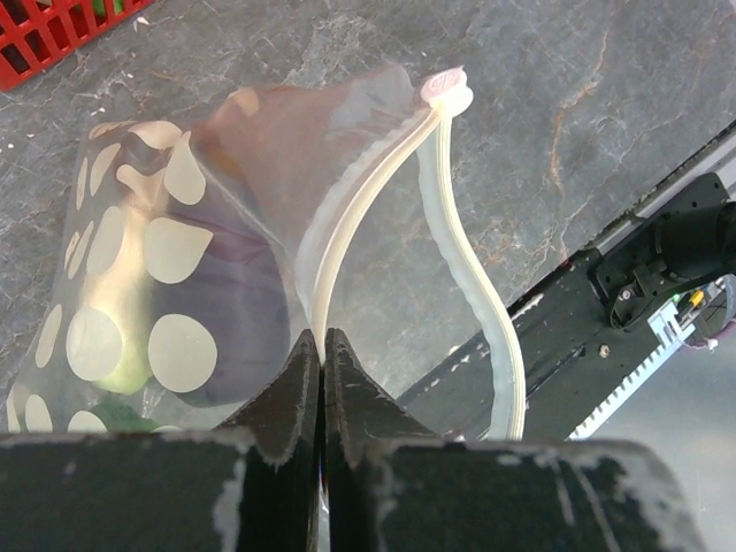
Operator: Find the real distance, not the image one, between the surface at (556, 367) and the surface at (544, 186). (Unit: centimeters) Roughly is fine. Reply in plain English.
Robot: It comes to 16 centimeters.
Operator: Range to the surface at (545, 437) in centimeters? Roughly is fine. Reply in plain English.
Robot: It's roughly 43 centimeters from the lens.
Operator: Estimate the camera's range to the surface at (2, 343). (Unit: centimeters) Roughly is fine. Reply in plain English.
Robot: I'd say 29 centimeters.
